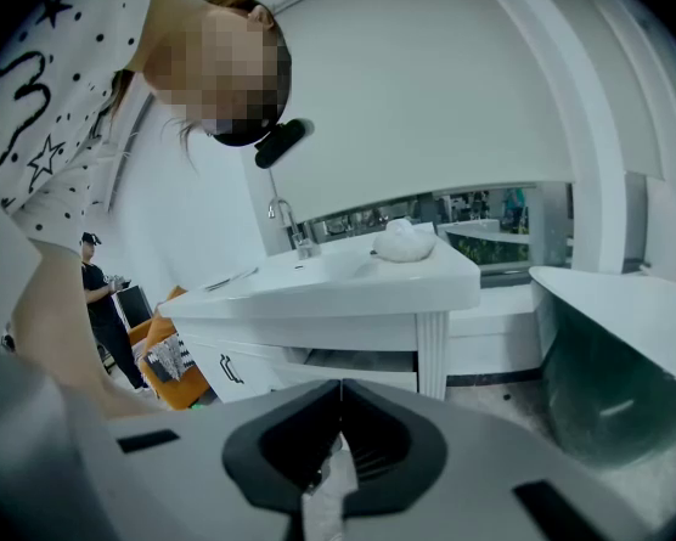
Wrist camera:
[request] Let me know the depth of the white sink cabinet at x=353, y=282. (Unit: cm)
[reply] approximately 24.0 centimetres
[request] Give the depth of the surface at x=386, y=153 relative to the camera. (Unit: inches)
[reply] approximately 29.6 inches
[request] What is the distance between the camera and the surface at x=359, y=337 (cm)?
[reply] approximately 30.3 centimetres
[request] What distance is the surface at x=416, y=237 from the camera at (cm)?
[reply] approximately 37.9 centimetres
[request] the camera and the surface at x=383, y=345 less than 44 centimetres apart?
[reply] yes
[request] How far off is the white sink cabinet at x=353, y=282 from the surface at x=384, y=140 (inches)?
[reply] approximately 31.8 inches
